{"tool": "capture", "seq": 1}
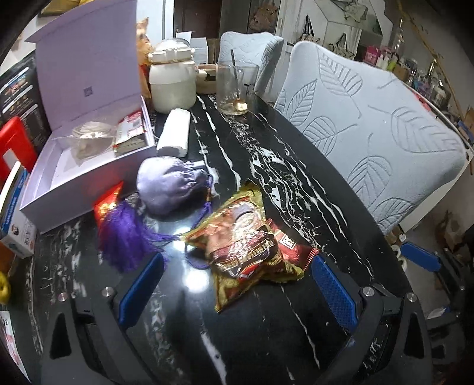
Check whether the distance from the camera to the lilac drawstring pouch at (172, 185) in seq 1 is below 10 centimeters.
no

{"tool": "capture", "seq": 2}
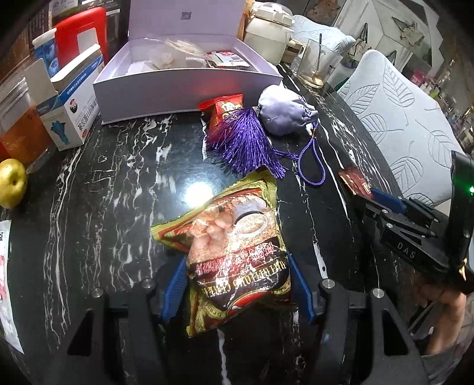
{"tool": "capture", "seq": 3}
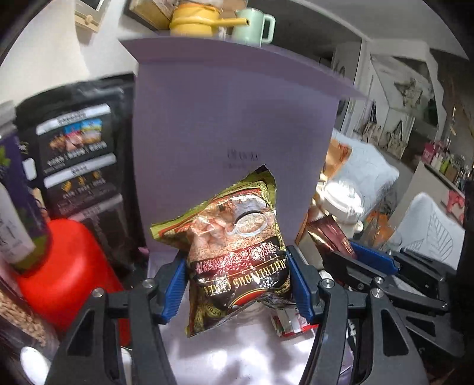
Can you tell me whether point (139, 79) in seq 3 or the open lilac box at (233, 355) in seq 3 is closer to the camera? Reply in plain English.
Point (139, 79) in seq 3, it seems.

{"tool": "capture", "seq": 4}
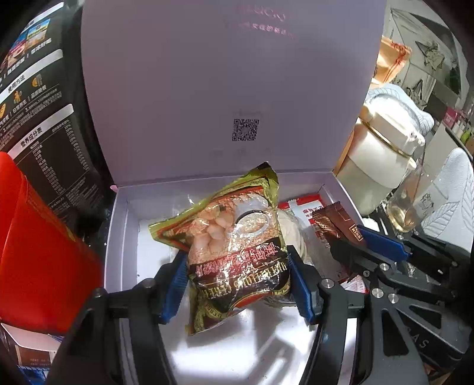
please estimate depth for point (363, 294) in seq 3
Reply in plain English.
6.3 centimeters or so.

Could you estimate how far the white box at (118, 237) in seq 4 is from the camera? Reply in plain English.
It's about 12.2 centimeters away.

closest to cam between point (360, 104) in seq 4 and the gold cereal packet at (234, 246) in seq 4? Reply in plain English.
That's the gold cereal packet at (234, 246) in seq 4.

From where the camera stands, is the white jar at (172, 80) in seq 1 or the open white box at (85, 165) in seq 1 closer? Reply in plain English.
The open white box is the nearer one.

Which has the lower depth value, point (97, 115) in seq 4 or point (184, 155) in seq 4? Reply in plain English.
That would be point (97, 115) in seq 4.

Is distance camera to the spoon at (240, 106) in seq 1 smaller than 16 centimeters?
no

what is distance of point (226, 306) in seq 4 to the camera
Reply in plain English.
About 7.4 centimeters.

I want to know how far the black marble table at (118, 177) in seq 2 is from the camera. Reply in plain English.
Close to 13.9 centimeters.

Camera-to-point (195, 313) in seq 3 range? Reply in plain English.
Somewhere near 8.5 centimeters.

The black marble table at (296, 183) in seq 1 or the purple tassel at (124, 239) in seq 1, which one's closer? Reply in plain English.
Should be the purple tassel.

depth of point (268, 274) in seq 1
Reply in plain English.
Estimated at 14.2 centimeters.

